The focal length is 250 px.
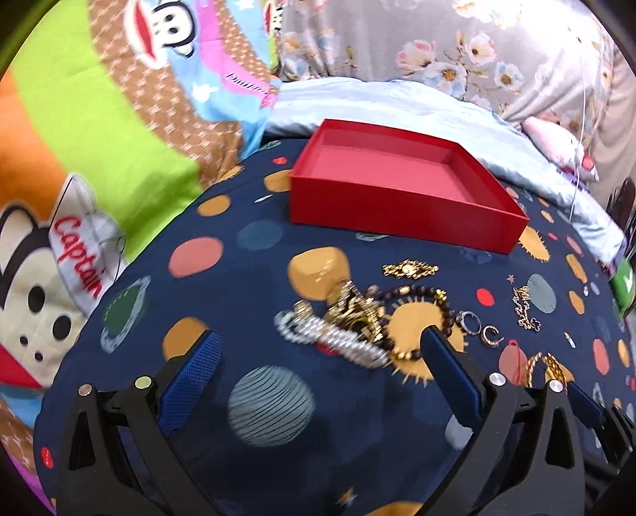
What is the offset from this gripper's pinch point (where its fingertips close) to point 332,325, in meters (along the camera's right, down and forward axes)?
(0.009, 0.006, 0.015)

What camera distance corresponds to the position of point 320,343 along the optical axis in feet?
0.478

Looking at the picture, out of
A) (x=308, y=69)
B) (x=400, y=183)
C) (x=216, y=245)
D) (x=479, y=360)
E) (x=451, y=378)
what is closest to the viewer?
(x=451, y=378)

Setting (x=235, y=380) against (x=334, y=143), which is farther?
(x=334, y=143)

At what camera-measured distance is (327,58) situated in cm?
85.3

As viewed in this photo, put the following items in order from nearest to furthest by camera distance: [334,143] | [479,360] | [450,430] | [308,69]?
[450,430]
[479,360]
[334,143]
[308,69]

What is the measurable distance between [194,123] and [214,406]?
38.1cm

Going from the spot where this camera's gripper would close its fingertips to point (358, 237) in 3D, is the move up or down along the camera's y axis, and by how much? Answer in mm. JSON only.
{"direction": "up", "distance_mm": 53}

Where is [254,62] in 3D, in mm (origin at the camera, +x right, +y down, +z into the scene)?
(-172, -531, 491)

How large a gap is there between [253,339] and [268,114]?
1.372 feet

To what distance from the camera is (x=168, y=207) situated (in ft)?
0.768

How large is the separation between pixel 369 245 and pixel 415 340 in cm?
9.2

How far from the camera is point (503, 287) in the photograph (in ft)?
0.595

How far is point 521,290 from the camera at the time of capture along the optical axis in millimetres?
177

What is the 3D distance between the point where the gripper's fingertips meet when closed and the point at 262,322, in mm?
43

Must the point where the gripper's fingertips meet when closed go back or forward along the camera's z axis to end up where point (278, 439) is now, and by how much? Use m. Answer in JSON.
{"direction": "back", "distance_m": 0.030}

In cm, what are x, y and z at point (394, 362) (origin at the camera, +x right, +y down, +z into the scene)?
(4.7, 6.5, 13.8)

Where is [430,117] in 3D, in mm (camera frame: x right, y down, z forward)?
(312, -391, 546)

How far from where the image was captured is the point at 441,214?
0.646 feet

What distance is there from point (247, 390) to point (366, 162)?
0.332 meters

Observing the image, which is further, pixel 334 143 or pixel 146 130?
pixel 334 143

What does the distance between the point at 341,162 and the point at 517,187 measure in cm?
38.3

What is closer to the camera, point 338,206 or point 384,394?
point 384,394

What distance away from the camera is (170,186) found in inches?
8.91

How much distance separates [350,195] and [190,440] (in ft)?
0.687

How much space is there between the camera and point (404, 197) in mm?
193

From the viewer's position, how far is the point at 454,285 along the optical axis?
0.183 m
